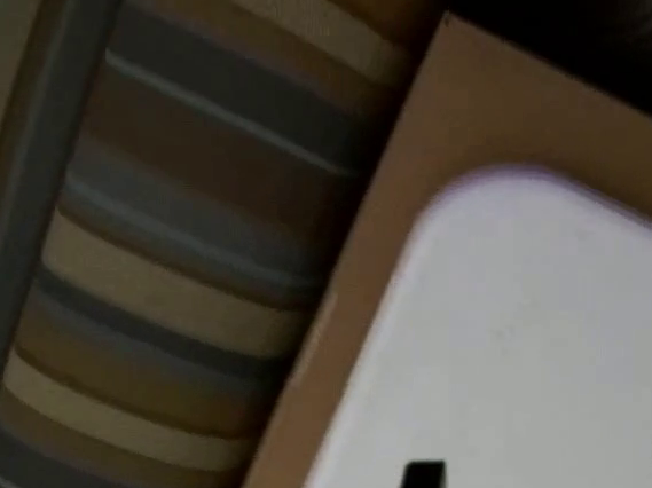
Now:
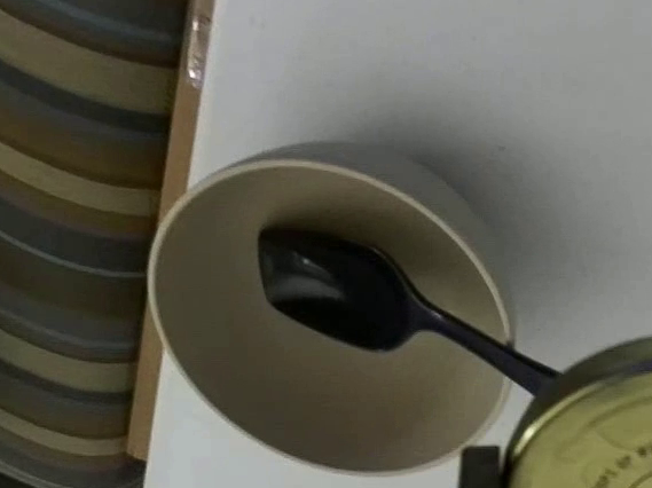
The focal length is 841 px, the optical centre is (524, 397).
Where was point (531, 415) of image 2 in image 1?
moved
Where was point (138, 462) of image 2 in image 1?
out of view
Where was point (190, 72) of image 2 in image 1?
out of view
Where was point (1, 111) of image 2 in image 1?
out of view
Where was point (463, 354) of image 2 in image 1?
out of view
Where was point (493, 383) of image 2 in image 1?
out of view
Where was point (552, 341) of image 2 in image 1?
out of view
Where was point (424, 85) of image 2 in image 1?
out of view
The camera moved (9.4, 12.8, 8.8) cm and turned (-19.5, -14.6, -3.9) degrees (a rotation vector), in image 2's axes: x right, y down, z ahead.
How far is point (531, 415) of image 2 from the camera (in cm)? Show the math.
Same point in image 1: it moved, so can't triangulate
Depth ≈ 15.5 cm
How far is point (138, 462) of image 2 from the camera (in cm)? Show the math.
Same point in image 1: out of view, so can't triangulate
Depth ≈ 59.5 cm
